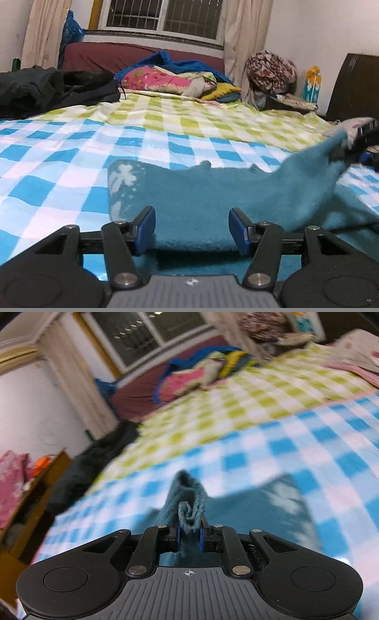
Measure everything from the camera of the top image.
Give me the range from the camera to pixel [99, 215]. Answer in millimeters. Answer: About 231 mm.
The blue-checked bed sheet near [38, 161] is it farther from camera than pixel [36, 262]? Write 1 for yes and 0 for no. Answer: 1
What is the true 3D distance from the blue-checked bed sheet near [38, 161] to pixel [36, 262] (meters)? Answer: 0.331 m
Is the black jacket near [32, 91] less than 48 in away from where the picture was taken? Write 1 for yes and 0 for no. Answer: 1
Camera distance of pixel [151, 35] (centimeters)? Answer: About 200.5 cm.
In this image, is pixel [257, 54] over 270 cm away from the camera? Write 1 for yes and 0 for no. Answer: 0
